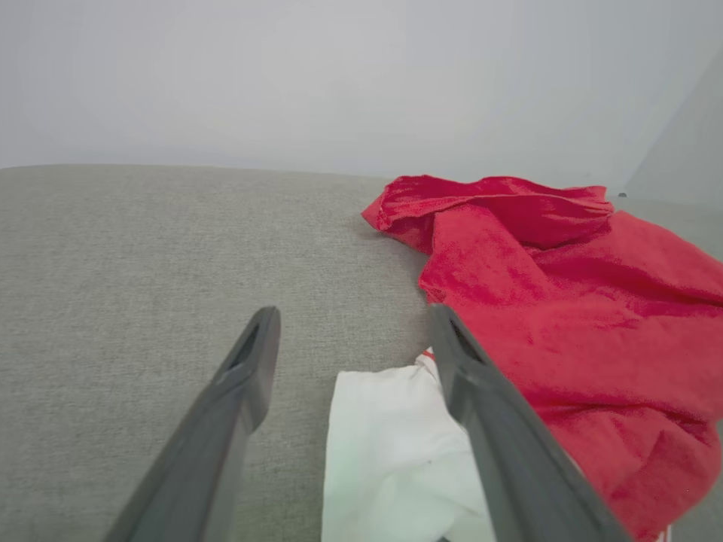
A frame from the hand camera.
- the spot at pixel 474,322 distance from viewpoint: 9.1 inches
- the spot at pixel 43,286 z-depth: 9.2 inches
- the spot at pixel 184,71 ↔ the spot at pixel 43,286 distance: 12.6 inches
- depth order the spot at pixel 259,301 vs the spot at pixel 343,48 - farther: the spot at pixel 343,48
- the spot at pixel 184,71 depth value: 16.9 inches
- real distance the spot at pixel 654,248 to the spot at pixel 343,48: 15.6 inches
